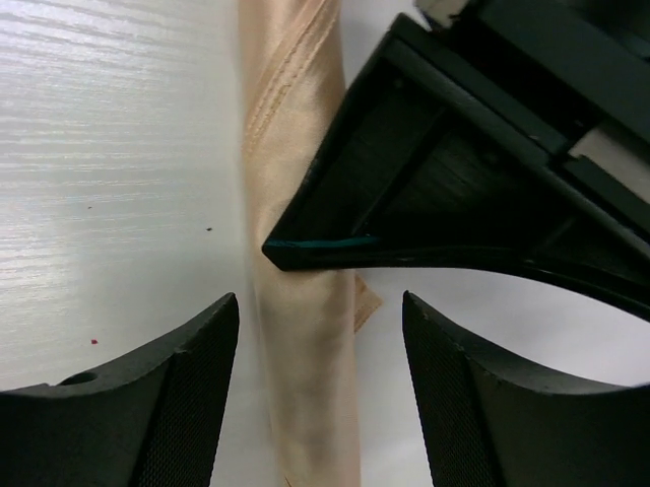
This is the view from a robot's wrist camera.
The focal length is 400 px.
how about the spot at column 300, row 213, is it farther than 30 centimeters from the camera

no

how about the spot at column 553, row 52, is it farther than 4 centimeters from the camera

yes

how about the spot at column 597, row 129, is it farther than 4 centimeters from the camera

yes

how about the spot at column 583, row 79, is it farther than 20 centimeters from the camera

no

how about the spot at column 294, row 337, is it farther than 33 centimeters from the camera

no

